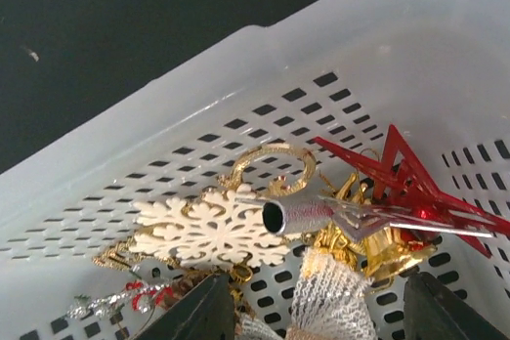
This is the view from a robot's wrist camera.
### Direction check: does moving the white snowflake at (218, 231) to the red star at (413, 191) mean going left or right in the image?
right

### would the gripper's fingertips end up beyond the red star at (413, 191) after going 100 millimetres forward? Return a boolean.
true

